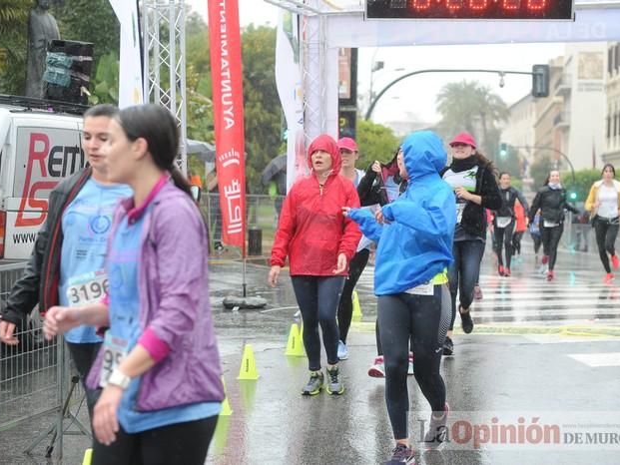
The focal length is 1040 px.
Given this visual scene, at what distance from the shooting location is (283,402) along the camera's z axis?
763 centimetres

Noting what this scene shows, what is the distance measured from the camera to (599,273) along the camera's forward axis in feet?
71.0

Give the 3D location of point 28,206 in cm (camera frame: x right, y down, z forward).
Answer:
(-245, -23, 910)

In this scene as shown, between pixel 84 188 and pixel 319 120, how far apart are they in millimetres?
9225

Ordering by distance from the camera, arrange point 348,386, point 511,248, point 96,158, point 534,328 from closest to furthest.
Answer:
point 96,158, point 348,386, point 534,328, point 511,248

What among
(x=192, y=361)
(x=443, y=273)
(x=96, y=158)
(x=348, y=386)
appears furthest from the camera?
(x=348, y=386)

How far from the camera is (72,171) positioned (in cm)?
959

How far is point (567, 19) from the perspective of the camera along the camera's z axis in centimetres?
1316

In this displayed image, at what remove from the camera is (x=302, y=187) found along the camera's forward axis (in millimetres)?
7696

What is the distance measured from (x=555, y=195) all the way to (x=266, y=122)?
3765 cm

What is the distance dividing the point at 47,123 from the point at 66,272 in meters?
5.15

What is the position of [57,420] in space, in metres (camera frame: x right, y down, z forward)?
(-1.44, 1.07, 5.96)

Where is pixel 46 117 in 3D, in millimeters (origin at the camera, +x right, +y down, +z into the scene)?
(-2365, -1035, 9392)

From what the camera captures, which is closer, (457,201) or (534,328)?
(457,201)

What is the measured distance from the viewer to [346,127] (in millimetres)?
22698

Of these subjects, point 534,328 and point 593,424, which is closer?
point 593,424

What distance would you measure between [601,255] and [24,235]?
39.0 feet

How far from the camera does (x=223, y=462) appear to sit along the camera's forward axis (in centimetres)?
595

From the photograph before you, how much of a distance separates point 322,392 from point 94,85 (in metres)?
24.5

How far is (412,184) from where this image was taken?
19.5 feet

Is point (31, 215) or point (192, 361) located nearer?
point (192, 361)

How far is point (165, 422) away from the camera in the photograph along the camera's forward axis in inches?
129

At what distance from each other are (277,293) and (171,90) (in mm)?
4711
